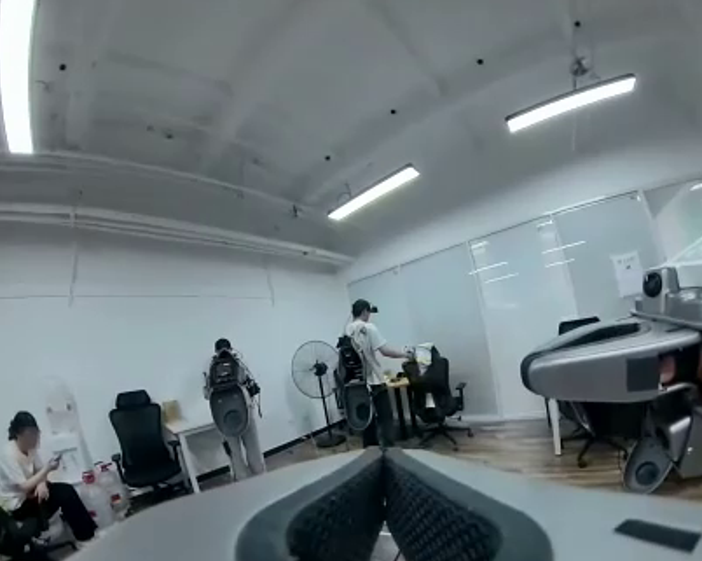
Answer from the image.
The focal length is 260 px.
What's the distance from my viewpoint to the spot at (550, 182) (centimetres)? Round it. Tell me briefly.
Estimated at 262cm.

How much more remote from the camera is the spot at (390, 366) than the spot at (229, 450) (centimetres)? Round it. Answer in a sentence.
I'd say 184cm.

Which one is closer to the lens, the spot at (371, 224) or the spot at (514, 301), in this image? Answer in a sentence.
The spot at (514, 301) is closer to the camera.

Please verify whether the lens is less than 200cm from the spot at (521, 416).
no

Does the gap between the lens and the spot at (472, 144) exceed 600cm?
no

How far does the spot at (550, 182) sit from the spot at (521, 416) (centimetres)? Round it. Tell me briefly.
Close to 288cm.

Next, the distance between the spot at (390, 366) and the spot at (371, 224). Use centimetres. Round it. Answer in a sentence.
It's about 227cm.

